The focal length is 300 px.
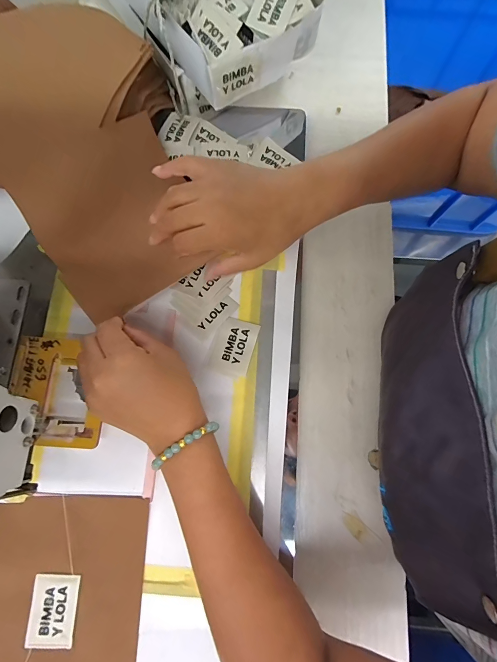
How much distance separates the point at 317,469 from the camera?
12.37 inches

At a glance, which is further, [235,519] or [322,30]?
[322,30]

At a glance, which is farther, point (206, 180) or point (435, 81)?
point (435, 81)

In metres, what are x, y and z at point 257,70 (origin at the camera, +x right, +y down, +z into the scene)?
(0.011, -0.292, 0.366)

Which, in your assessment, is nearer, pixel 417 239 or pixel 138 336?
pixel 138 336

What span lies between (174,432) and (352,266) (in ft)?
0.915

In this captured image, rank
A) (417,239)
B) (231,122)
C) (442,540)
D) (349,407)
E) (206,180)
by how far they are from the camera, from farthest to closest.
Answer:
(417,239) → (231,122) → (349,407) → (206,180) → (442,540)

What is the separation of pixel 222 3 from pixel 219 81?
82mm

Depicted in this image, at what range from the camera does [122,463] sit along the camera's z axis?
311 millimetres

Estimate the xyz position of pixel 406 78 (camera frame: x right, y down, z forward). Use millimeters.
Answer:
(345, -542, 692)

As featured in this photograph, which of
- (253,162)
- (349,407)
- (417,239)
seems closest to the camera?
(349,407)

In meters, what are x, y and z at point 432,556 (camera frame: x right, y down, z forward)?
(0.124, 0.153, 0.192)

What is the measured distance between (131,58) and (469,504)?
1.643 ft

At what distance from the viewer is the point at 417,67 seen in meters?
0.668

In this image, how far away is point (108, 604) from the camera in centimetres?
26.5

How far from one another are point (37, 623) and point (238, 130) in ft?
1.965

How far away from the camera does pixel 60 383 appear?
0.327 m

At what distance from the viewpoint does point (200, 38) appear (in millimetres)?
358

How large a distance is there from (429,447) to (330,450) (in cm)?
12.4

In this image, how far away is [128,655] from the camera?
0.833 feet

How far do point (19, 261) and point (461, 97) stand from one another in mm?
490

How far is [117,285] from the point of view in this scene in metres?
0.342

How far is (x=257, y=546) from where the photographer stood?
230 mm
